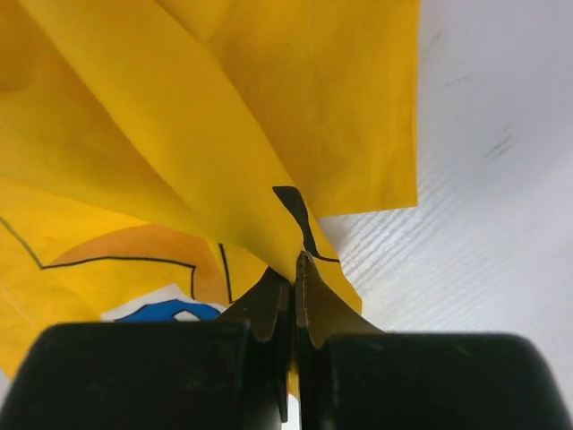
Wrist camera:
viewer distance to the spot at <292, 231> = 139 millimetres
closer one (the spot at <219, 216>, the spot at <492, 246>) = The spot at <219, 216>
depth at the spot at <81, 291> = 196 millimetres
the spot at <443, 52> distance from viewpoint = 143 millimetres
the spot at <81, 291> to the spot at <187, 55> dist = 144 millimetres
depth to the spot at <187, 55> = 133 millimetres
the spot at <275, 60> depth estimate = 145 millimetres
